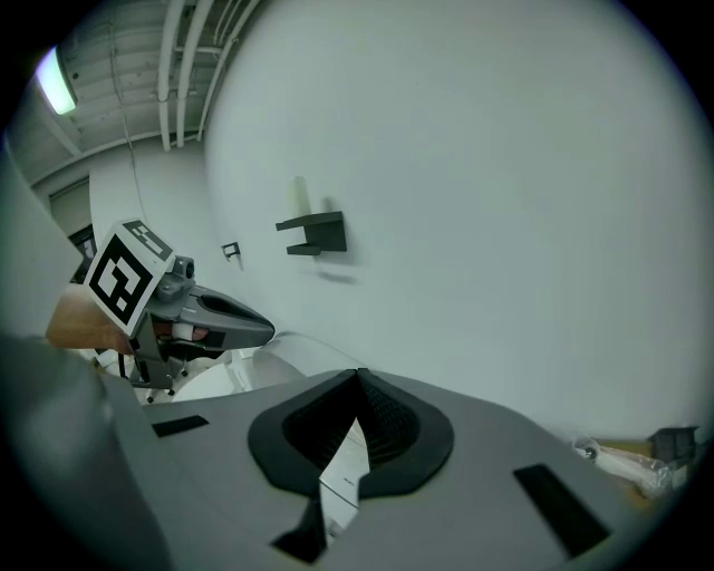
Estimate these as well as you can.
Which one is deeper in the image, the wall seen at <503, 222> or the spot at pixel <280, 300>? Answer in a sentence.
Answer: That would be the spot at pixel <280, 300>.
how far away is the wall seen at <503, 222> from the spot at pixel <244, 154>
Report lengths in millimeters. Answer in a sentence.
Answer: I get 988 mm.
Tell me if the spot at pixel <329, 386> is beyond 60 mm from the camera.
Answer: yes
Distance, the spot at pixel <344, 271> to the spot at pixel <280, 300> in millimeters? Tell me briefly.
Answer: Roughly 543 mm.
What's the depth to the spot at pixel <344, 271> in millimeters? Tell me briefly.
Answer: Approximately 438 mm.
